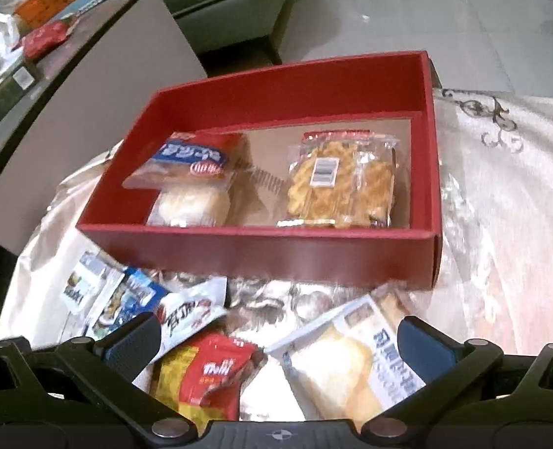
How far off is the surface at (33,164) from whoever took this picture?
A) 410 mm B) 1264 mm C) 234 mm D) 720 mm
=> A) 410 mm
I need to know: is the surface at (207,247) nearer the camera than the surface at (119,109) is?
A) Yes B) No
=> A) Yes
I want to know how far the surface at (397,59) is from the camera.
A) 456 mm B) 279 mm C) 746 mm D) 1221 mm
=> B) 279 mm
distance from camera to the surface at (210,289)?
A) 137 mm B) 280 mm
=> B) 280 mm
Give me the range from the camera to the surface at (499,319).
A) 109 mm B) 33 mm C) 200 mm D) 60 mm
=> C) 200 mm
How far from the camera would you say the surface at (443,300) is?
A) 378 mm B) 222 mm
=> B) 222 mm
What's the straight distance from the surface at (33,164) over to the surface at (207,247)?
A) 337 mm B) 196 mm C) 114 mm
=> A) 337 mm
